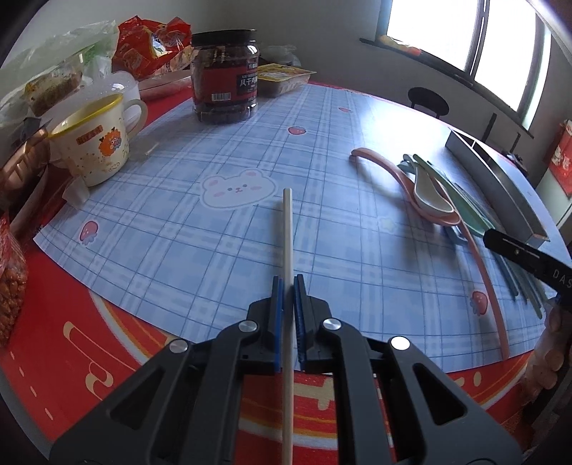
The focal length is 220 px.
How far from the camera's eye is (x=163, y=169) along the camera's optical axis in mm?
204

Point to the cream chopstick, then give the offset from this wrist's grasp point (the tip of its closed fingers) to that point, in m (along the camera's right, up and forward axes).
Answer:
(288, 236), offset (0.002, 0.030, 0.018)

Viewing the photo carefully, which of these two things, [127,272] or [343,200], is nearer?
[127,272]

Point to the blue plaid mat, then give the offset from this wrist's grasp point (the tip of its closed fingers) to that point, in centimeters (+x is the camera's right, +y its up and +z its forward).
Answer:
[215, 229], offset (-5.3, 3.5, 2.9)

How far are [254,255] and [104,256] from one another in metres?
0.126

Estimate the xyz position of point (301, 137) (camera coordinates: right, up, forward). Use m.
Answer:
(0.020, 0.118, 0.265)

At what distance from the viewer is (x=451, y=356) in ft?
0.339

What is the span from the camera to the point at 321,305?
94mm

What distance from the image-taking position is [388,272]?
147mm

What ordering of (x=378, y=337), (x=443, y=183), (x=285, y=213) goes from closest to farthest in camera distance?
(x=378, y=337) → (x=285, y=213) → (x=443, y=183)

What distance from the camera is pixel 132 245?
141mm

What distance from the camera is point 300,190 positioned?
0.196 meters

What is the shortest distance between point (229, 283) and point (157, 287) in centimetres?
5.0

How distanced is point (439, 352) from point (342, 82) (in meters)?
1.327

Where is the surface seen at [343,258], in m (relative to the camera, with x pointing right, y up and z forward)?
(0.041, -0.020, 0.153)

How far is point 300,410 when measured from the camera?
0.087m

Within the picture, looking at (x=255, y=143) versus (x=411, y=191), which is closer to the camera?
(x=411, y=191)

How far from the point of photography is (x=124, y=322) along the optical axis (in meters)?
0.104

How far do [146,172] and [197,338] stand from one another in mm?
185
